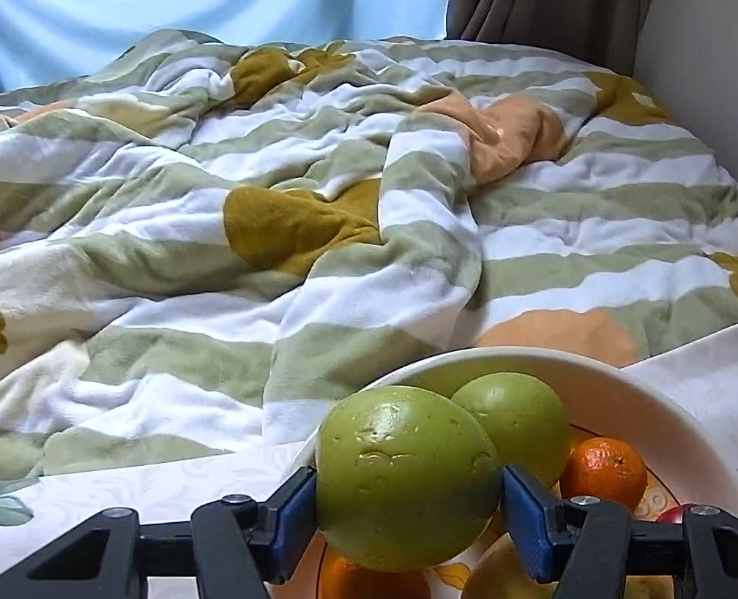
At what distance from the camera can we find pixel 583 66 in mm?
977

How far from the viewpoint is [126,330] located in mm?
505

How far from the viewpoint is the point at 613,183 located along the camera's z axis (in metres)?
0.690

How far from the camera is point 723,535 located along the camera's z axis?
77 mm

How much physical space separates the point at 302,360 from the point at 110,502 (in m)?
0.231

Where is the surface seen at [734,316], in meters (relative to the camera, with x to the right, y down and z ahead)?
(0.349, 0.008, 0.439)

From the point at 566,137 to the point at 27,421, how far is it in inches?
30.69

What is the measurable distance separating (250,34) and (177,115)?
0.524 metres

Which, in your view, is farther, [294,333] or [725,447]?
[294,333]

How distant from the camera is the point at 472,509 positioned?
127 millimetres

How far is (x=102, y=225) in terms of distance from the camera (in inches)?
22.46

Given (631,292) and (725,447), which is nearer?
(725,447)

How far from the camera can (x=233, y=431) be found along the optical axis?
0.413 meters

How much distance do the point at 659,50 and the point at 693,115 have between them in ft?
0.603

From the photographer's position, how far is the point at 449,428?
132 millimetres

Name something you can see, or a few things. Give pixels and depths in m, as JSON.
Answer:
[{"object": "rumpled striped quilt", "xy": [266, 210], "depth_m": 0.555}, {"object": "small mandarin", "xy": [604, 473], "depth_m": 0.181}, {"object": "large green fruit", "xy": [405, 473], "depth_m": 0.125}, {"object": "white bowl", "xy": [646, 400], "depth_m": 0.204}]

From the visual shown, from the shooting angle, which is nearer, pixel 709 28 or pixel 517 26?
pixel 709 28

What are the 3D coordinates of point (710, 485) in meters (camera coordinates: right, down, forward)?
(0.140, 0.074, 0.183)
